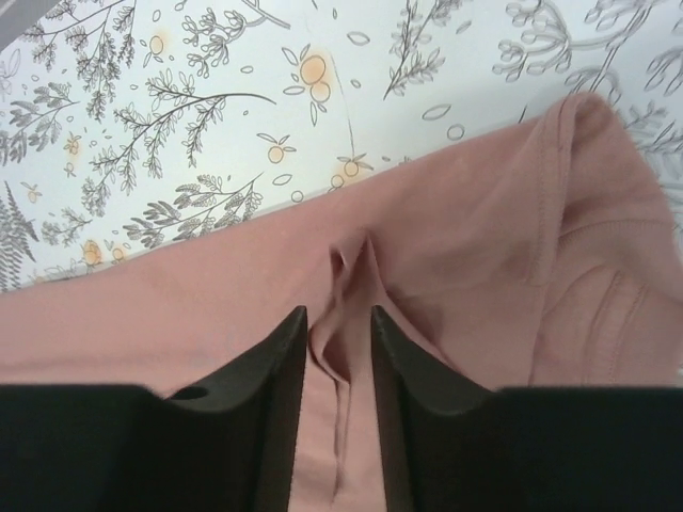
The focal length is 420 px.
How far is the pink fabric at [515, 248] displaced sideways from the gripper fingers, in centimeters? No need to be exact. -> For the pink fabric at [515, 248]: 7 centimeters to the right.
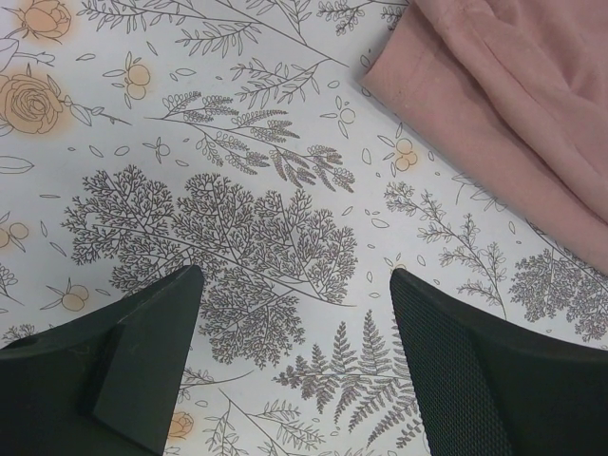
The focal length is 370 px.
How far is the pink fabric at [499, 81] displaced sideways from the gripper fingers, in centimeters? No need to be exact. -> For the pink fabric at [499, 81]: 11 centimeters to the right.
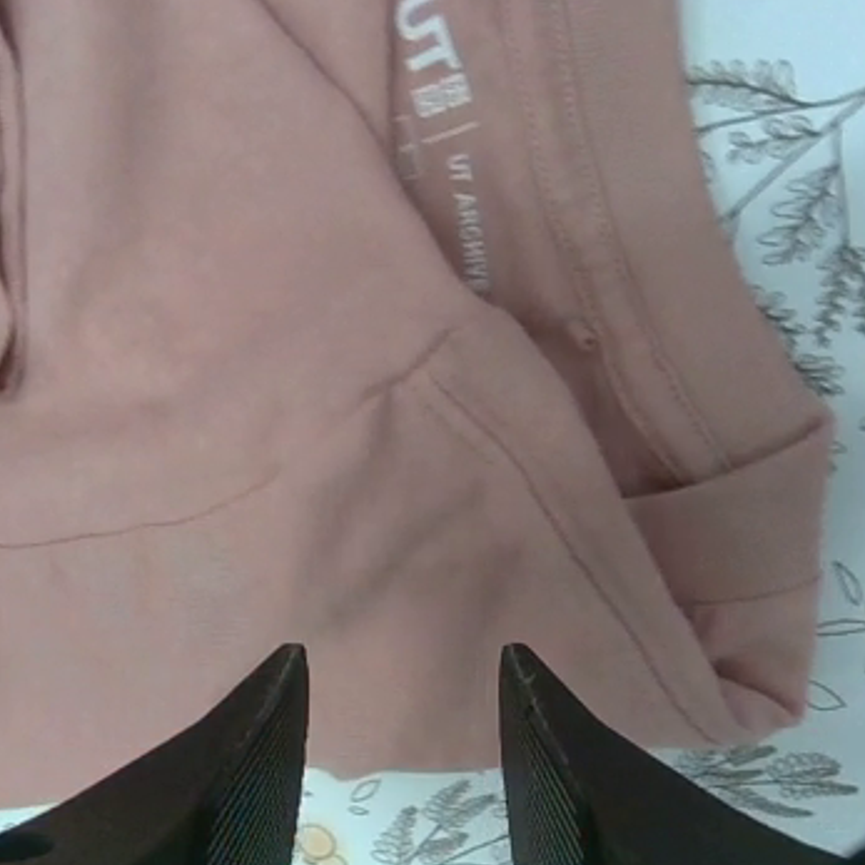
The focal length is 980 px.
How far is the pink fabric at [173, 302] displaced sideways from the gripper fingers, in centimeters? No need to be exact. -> For the pink fabric at [173, 302]: 5 centimeters to the left.
